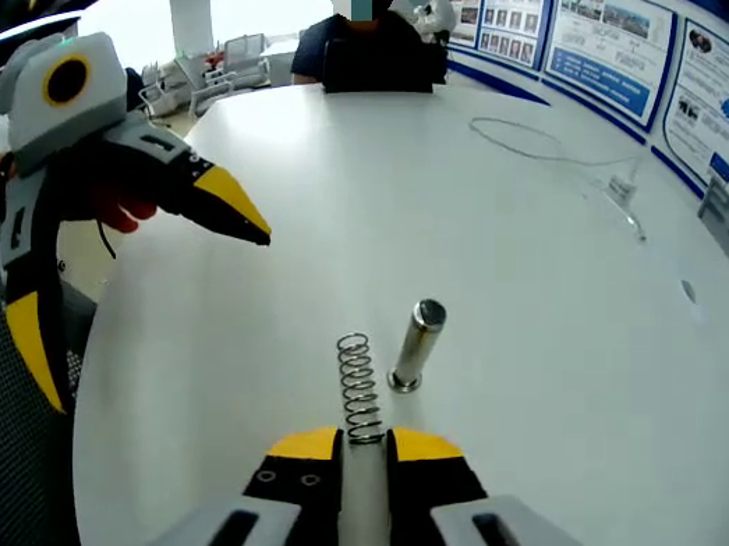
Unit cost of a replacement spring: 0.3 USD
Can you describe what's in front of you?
A white table holds a metal spring and a metal pin near my gripper, with another black-and-yellow gripper at the left and someone seated at the far end.
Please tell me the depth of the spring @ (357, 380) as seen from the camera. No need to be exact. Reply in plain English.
The camera sees the spring @ (357, 380) at a depth of 14 centimetres.
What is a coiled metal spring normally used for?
It stores energy when squeezed or stretched and pushes or pulls back.
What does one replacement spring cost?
A replacement spring costs 0.3 USD.
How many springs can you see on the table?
Just one
